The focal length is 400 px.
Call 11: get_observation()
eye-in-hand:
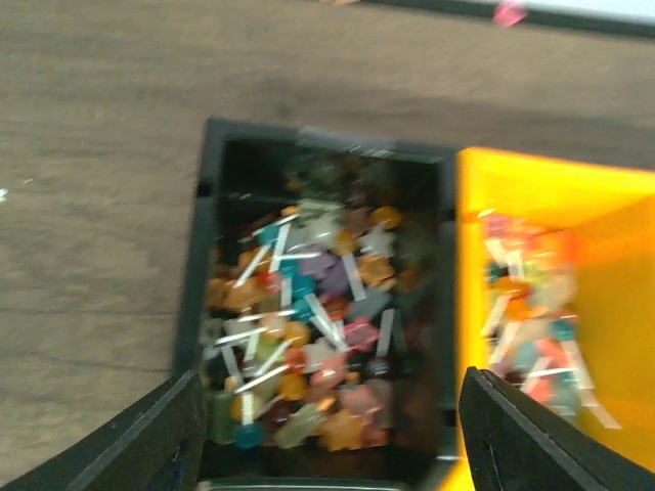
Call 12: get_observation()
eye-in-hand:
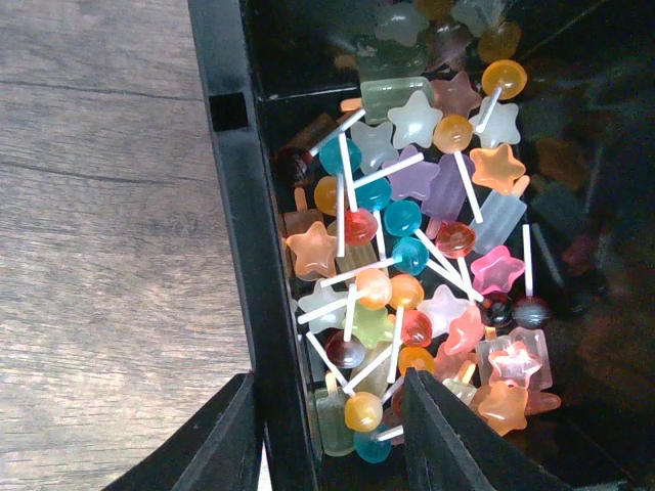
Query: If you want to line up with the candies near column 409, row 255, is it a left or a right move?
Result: right
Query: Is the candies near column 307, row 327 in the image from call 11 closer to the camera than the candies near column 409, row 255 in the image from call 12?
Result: no
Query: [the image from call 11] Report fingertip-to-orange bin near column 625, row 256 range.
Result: 8.3 inches
